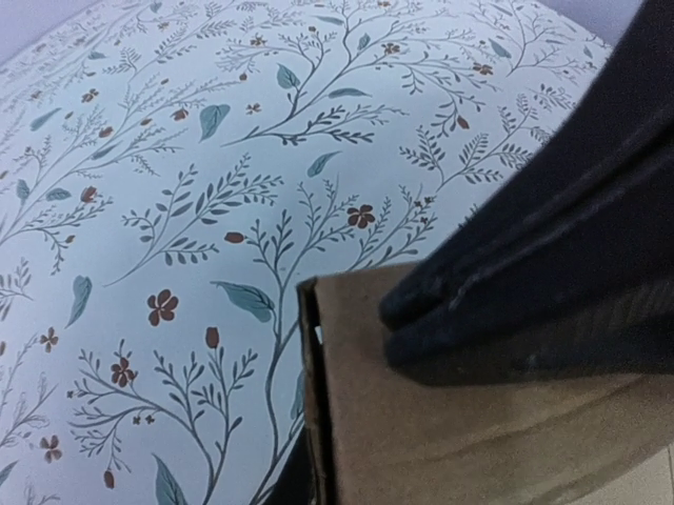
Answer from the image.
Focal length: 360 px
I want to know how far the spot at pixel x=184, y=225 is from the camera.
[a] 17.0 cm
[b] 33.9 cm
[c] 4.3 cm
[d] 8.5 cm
a
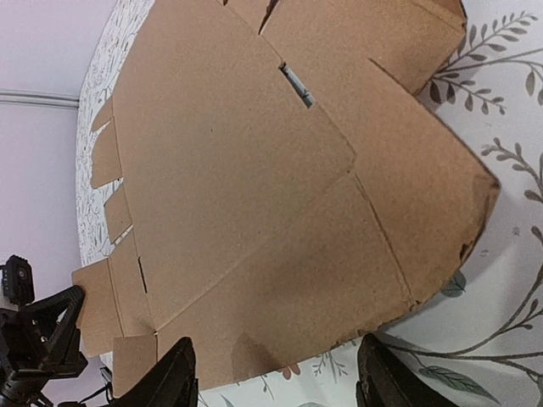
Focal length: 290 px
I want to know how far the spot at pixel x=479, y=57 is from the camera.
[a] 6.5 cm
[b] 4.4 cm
a
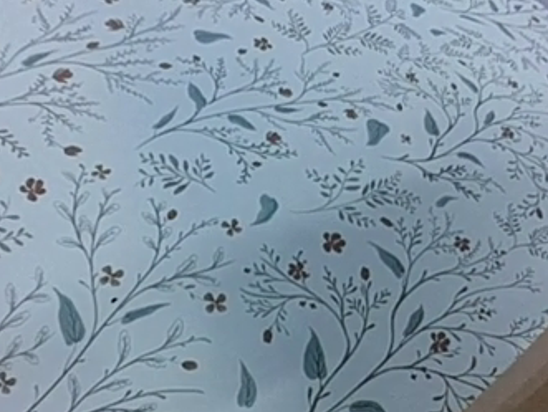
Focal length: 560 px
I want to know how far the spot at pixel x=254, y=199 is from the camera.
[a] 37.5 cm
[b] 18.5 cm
a
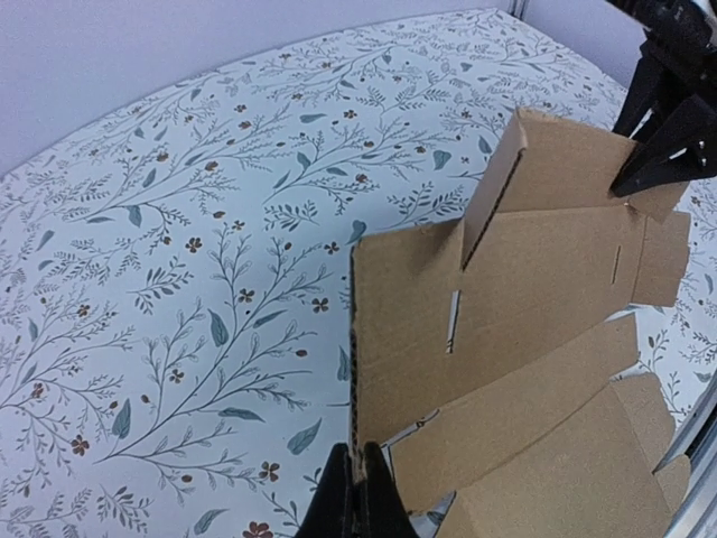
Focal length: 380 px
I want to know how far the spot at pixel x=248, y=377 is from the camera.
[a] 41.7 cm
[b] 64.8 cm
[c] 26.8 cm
c
